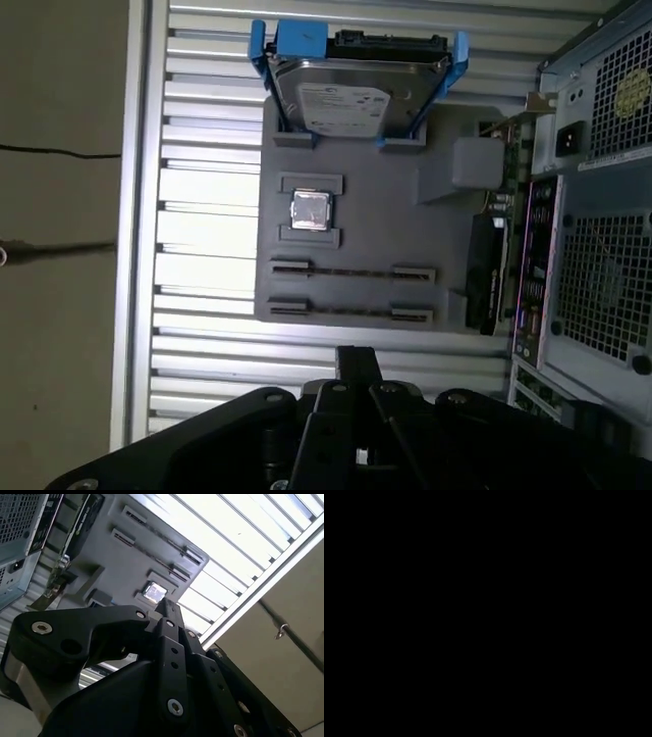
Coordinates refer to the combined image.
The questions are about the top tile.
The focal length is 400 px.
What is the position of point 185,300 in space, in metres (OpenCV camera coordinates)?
(-0.133, 0.048, 0.379)

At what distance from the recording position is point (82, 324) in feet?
3.867

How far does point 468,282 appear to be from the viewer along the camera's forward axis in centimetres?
33.7

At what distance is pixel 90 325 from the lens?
1.178 metres

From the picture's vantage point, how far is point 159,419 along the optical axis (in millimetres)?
385

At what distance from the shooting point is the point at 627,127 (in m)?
0.266

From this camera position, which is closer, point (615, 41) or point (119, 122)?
point (615, 41)

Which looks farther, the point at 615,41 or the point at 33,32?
the point at 33,32

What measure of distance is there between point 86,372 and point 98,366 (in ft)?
0.127

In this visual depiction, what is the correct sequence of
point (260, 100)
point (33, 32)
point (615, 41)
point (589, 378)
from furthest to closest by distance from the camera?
1. point (33, 32)
2. point (260, 100)
3. point (615, 41)
4. point (589, 378)

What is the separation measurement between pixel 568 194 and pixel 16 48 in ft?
4.826

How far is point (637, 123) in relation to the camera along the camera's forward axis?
26.0cm

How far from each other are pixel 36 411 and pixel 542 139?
58.45 inches

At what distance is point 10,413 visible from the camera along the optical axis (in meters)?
1.205

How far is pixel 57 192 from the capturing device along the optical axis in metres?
1.164

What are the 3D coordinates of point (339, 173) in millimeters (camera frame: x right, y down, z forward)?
(11, -68, 364)

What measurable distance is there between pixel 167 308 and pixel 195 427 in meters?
0.311
